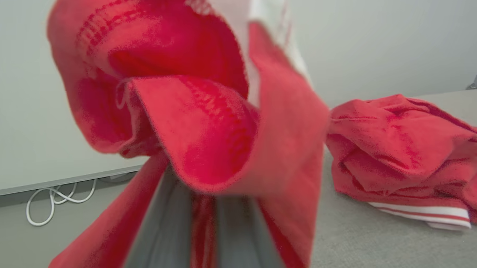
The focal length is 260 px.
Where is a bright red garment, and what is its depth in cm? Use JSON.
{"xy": [407, 165], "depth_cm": 20.2}
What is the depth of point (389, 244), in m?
0.227
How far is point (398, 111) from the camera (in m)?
0.244
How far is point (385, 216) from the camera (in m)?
0.253
